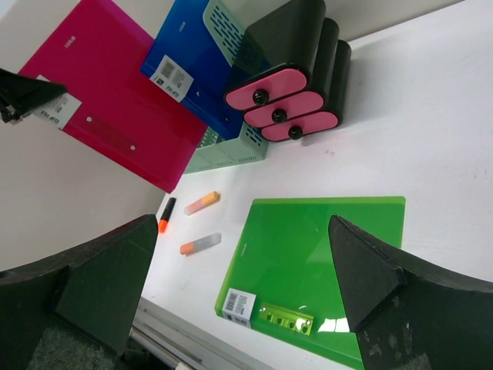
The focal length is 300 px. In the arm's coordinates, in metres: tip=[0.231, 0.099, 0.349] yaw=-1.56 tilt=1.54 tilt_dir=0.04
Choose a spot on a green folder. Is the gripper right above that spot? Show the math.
Green folder: at (280, 292)
Going straight down, the gripper lands at: (428, 334)
Offset right in the image ≈ -0.206 m
Offset up in the image ≈ 0.088 m
Image right, in the arm's axes = (cos(yaw), sin(yaw)) = (cos(-1.56), sin(-1.56)) = (0.011, -1.000)
Image up, in the arm's axes = (-sin(yaw), cos(yaw)) = (1.000, 0.011)
Move = offset right × image right + offset up × image up = -0.206 × (0.011, -1.000) + 0.088 × (1.000, 0.011) = (0.086, 0.207) m
New position = tip + move = (0.231, 0.099) + (0.086, 0.207) = (0.317, 0.306) m
Distance to move = √(0.086² + 0.207²) = 0.224 m
Lined up (within 0.02 m)? 0.224 ≥ 0.02, so no
